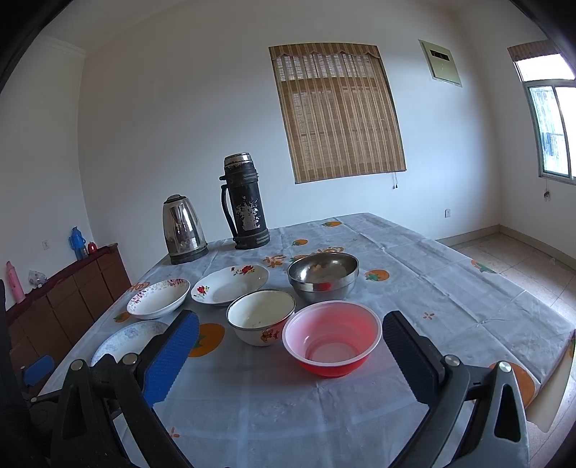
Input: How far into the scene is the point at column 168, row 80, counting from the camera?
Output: 1550 millimetres.
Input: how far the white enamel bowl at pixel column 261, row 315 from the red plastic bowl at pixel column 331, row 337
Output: 132 millimetres.
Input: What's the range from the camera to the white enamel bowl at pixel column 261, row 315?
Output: 365 millimetres.
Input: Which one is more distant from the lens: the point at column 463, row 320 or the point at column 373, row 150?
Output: The point at column 373, row 150.
